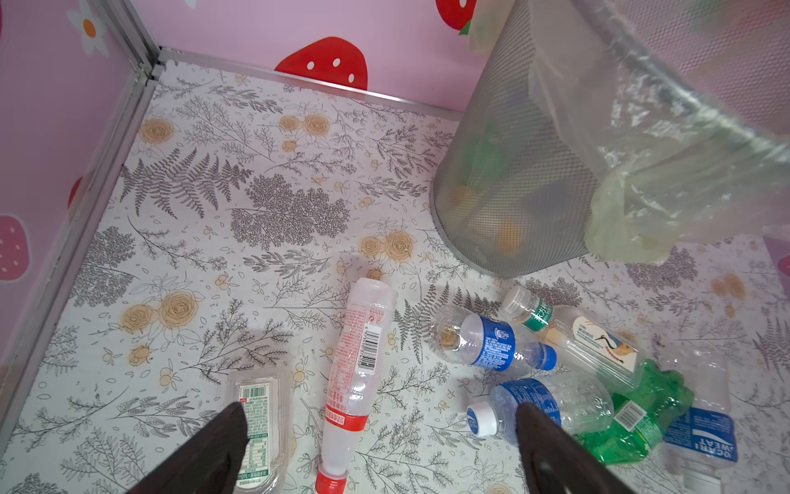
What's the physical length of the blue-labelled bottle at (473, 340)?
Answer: Approximately 15.9 cm.
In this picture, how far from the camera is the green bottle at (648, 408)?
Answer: Approximately 32.2 cm.
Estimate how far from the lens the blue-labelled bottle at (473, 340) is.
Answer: Approximately 31.0 cm.
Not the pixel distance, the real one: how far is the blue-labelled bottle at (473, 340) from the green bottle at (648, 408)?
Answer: Approximately 22.3 cm.
